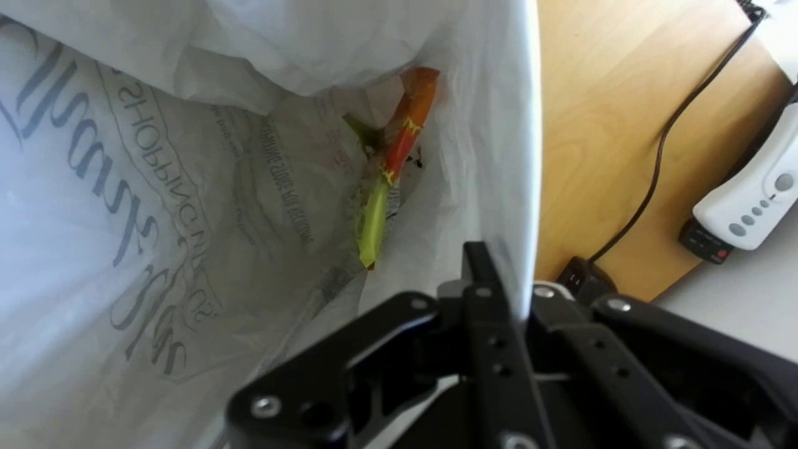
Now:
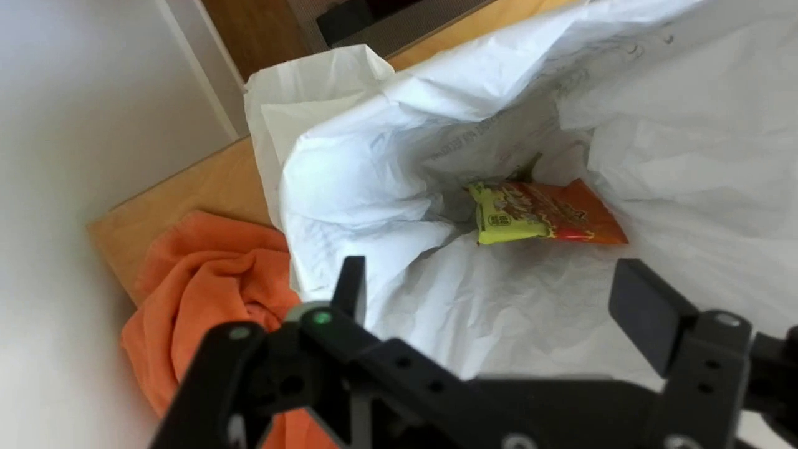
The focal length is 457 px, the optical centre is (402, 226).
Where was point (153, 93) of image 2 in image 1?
hidden
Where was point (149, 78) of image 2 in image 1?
hidden
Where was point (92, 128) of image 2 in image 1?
out of view
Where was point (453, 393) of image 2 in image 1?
on the gripper
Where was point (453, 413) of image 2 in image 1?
on the gripper
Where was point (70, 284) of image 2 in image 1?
out of view
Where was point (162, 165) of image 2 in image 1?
hidden
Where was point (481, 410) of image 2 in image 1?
on the gripper
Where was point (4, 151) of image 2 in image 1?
out of view
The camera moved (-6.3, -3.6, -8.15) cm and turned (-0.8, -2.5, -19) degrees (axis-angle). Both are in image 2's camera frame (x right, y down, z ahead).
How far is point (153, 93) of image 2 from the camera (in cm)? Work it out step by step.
Same point in image 1: hidden, so can't triangulate
Depth ~ 88.1 cm
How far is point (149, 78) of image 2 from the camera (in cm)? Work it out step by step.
Same point in image 1: hidden, so can't triangulate
Depth ~ 88.4 cm
